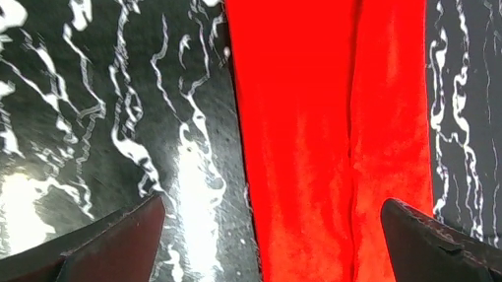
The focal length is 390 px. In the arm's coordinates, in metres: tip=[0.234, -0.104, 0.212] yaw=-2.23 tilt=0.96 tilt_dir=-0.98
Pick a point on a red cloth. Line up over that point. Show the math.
Red cloth: at (327, 21)
Going straight down, the gripper lands at: (176, 182)
Error right in the image ≈ 0.142 m
Error up in the image ≈ 0.162 m
Image right, in the arm's axes = (cos(yaw), sin(yaw)) = (cos(-2.23), sin(-2.23)) = (-0.612, -0.790)
Image up, in the arm's axes = (-sin(yaw), cos(yaw)) = (0.790, -0.612)
Move = error right × image right + error up × image up = 0.142 × (-0.612, -0.790) + 0.162 × (0.790, -0.612) = (0.041, -0.211) m
Target = tip + move = (0.234, -0.104) + (0.041, -0.211) = (0.275, -0.315) m
Distance to move = √(0.041² + (-0.211)²) = 0.215 m
Lined up before the move (within 0.02 m)? 0.215 ≥ 0.02, so no
